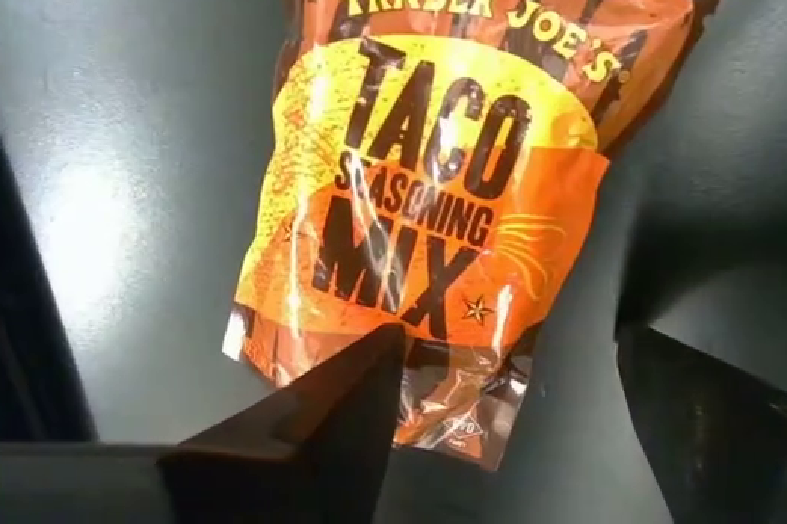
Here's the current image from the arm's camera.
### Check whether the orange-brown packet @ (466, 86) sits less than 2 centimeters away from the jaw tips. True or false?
False

